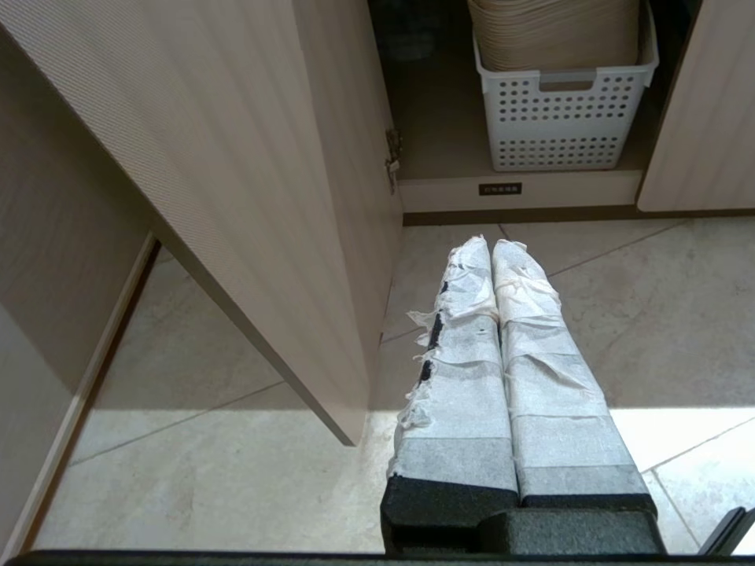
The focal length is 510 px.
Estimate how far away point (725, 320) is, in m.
0.798
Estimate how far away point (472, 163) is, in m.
0.917
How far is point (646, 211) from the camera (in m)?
0.870
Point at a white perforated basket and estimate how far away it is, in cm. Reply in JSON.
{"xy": [557, 128], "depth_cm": 82.0}
